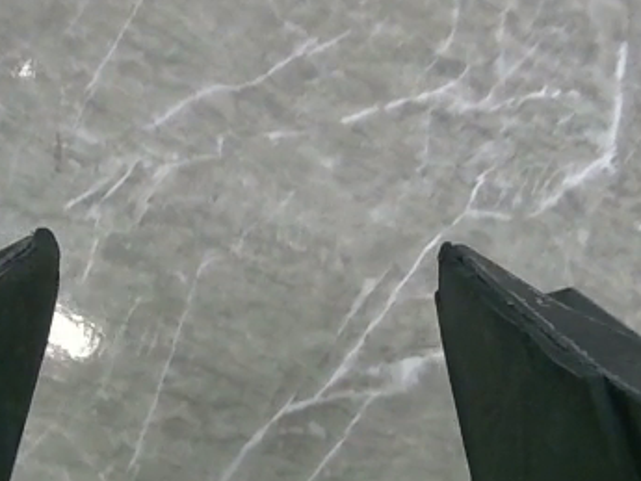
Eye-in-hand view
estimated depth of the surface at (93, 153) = 327 millimetres.
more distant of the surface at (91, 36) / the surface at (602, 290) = The surface at (602, 290).
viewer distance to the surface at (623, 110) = 467 millimetres.
